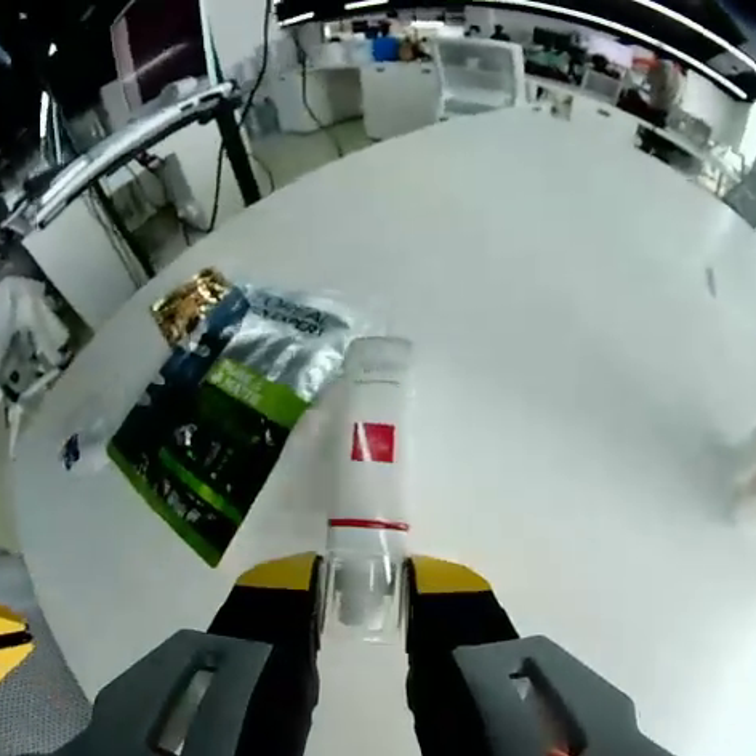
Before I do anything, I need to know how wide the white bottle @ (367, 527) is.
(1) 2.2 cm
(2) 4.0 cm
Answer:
(1) 2.2 cm
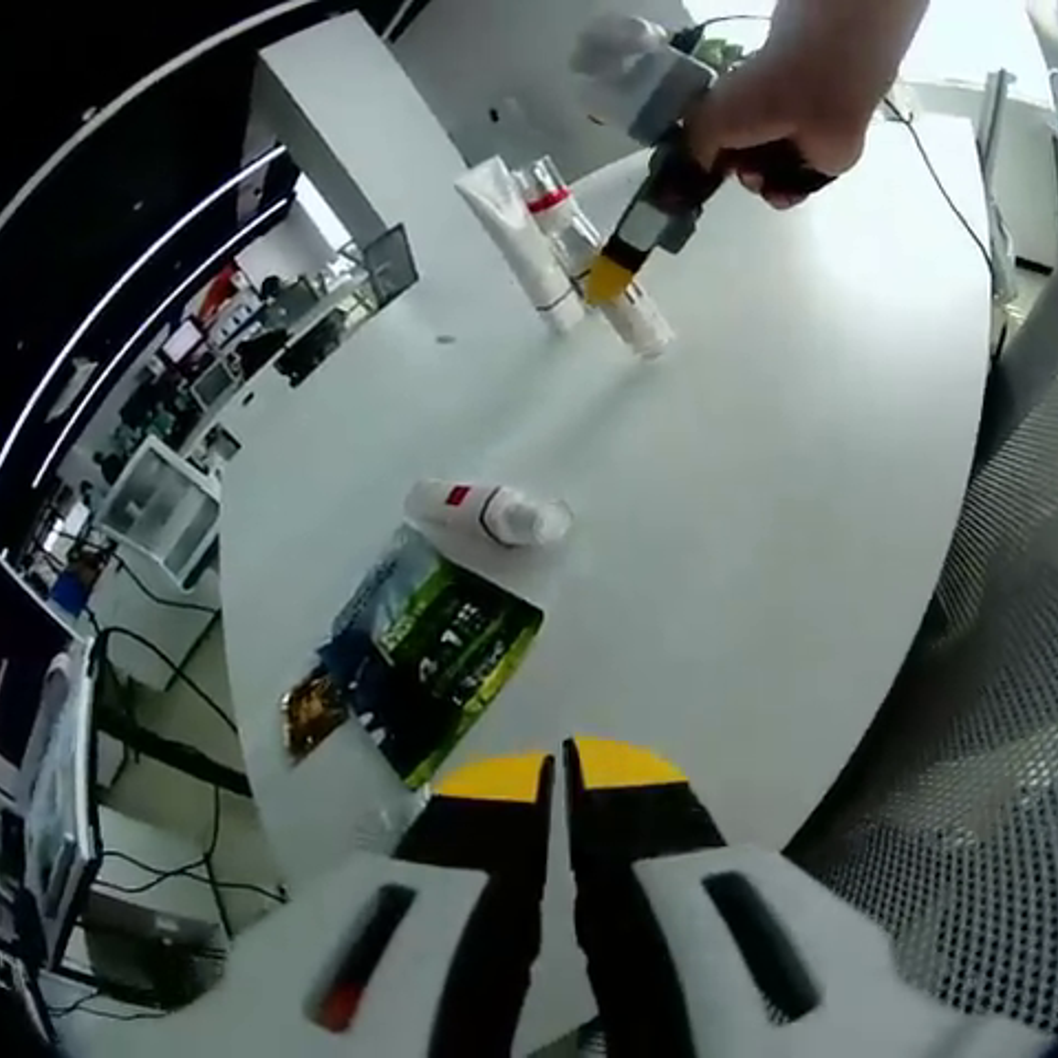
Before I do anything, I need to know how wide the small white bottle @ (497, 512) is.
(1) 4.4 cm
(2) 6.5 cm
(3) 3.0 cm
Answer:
(3) 3.0 cm
